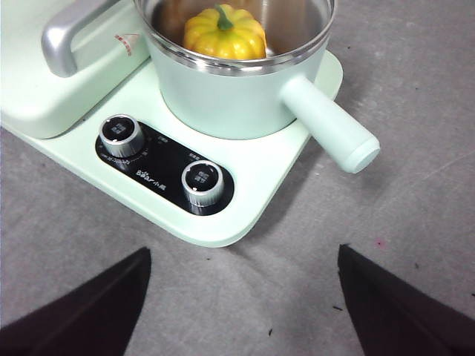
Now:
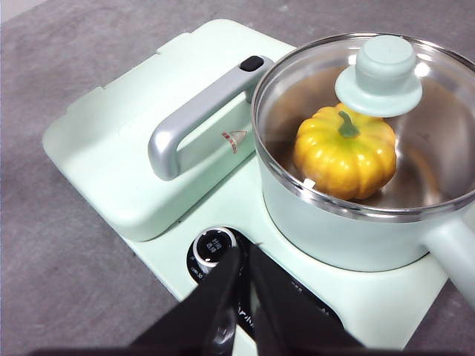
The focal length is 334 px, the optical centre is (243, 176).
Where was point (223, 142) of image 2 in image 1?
[117, 44]
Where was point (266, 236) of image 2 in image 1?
[167, 124]
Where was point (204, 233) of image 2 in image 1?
[108, 121]
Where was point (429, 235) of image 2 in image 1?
[284, 89]
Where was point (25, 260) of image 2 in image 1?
out of view
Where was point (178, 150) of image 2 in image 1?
[72, 50]
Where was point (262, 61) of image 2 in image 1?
out of view
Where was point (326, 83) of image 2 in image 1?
out of view
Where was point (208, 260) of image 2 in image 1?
[115, 140]
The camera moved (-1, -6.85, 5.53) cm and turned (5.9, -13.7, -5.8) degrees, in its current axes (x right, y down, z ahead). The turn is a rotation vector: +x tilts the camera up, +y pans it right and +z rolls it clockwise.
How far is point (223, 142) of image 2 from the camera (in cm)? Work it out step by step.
Same point in image 1: (117, 44)
Lens distortion: small
Corrected for the turn = (117, 44) rotated by (-5.9, 13.7, 5.8) degrees = (216, 81)
Disparity in y = 81 - 142 = -61 px
Pixels from centre = 81 - 176 = -95 px
Depth = (focal length · move down - pixels from centre · move ahead) / disparity = (334 · (-6.85) - (-95) · 5.53) / (-61) = (-2287.9 - (-525.35)) / (-61) = -1762.55 / (-61) = 28.9 cm
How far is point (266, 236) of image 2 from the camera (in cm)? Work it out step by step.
Same point in image 1: (167, 124)
Lens distortion: small
Corrected for the turn = (167, 124) rotated by (-5.9, 13.7, 5.8) degrees = (252, 157)
Disparity in y = 157 - 236 = -79 px
Pixels from centre = 157 - 176 = -19 px
Depth = (focal length · move down - pixels from centre · move ahead) / disparity = (334 · (-6.85) - (-19) · 5.53) / (-79) = (-2287.9 - (-105.07)) / (-79) = -2182.83 / (-79) = 27.6 cm
